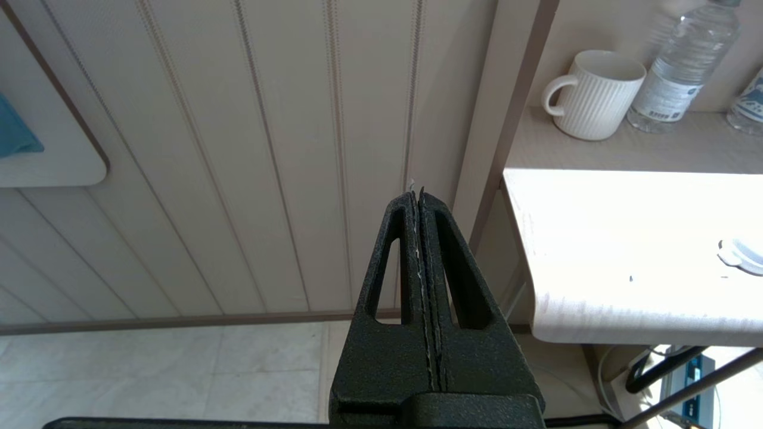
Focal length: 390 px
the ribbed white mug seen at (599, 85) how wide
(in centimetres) around 10.2 centimetres
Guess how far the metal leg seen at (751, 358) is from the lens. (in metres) around 0.669 metres
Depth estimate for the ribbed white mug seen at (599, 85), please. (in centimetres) around 50.7 centimetres
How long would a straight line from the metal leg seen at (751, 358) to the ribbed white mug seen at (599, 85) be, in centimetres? around 57.2 centimetres
